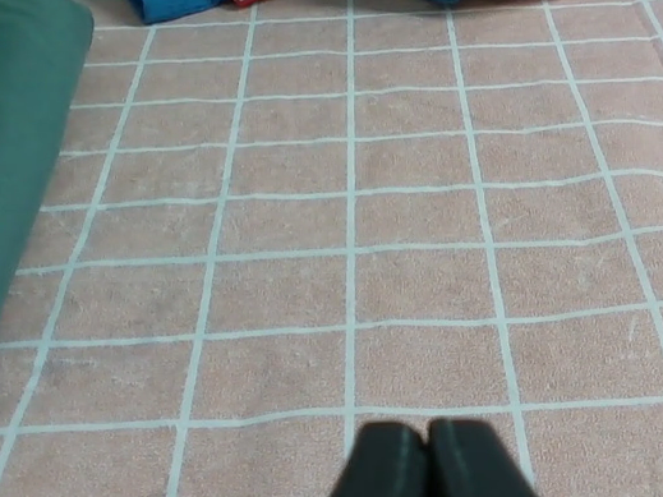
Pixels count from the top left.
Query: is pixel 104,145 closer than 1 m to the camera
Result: Yes.
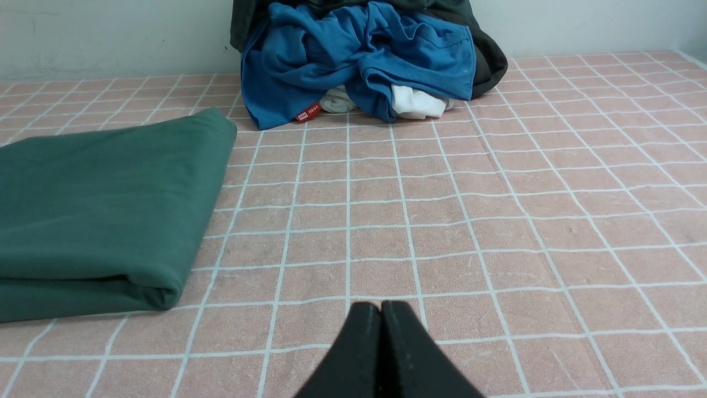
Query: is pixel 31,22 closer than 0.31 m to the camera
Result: No.
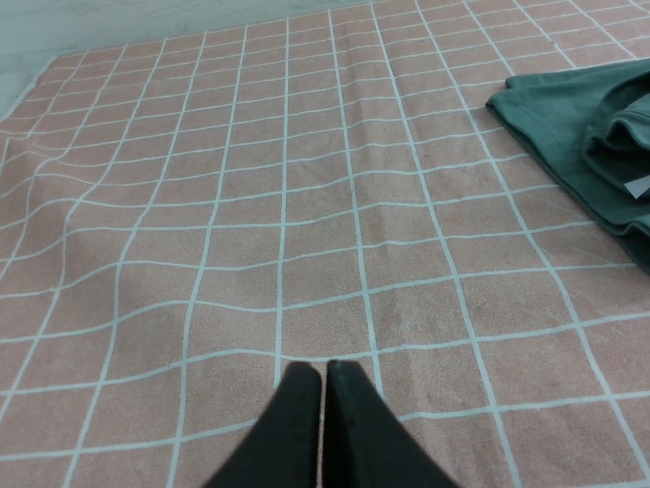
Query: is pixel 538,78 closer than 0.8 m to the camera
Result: Yes.
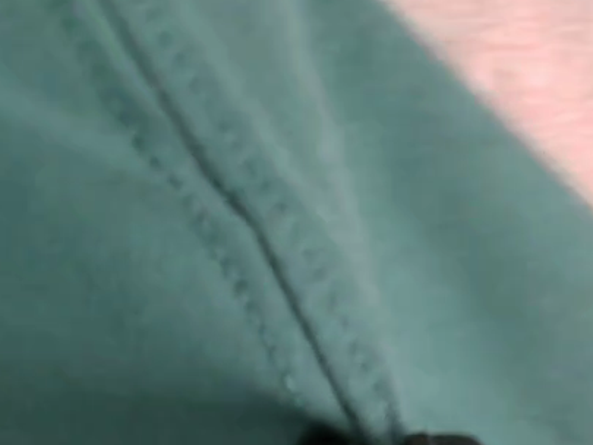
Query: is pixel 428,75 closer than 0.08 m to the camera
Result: No.
